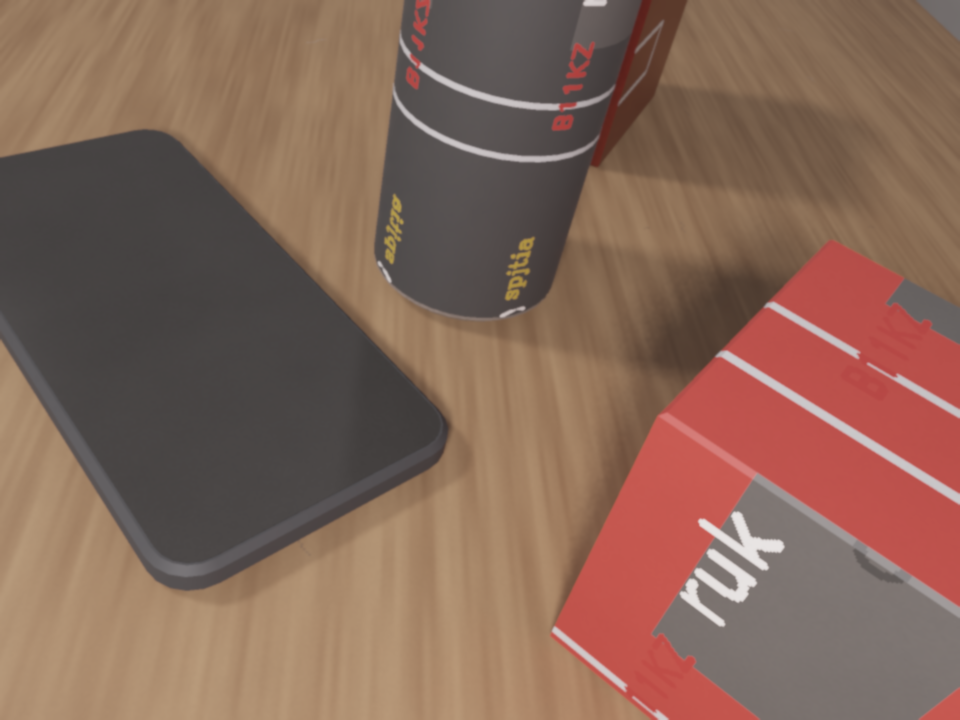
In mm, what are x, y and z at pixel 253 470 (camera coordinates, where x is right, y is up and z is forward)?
(-47, -23, 175)

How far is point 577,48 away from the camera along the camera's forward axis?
17.9 centimetres

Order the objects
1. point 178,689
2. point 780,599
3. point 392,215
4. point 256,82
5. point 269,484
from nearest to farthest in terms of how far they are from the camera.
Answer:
point 780,599
point 178,689
point 269,484
point 392,215
point 256,82

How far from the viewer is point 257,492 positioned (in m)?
0.171

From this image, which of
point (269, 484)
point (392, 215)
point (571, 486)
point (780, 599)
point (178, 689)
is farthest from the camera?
point (392, 215)

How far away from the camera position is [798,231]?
302mm

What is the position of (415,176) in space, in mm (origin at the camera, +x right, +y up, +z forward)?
(-16, 45, 206)

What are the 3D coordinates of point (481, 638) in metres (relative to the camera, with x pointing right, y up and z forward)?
(0.000, -0.055, 0.167)

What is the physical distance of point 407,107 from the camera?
199 mm

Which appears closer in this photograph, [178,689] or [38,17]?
[178,689]

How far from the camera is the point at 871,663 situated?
12.0 centimetres

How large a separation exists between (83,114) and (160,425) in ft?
0.471

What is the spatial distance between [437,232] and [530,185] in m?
0.027

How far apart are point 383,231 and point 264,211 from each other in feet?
0.153

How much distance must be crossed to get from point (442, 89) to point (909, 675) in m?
0.142

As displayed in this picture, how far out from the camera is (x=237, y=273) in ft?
0.715

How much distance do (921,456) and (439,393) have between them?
0.376 ft

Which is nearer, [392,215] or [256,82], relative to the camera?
[392,215]

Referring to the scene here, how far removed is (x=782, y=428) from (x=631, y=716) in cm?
6.9

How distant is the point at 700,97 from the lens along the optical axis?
368 millimetres

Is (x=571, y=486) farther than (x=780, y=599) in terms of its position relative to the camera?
Yes

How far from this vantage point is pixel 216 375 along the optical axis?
0.192 metres

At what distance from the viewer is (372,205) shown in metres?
0.265
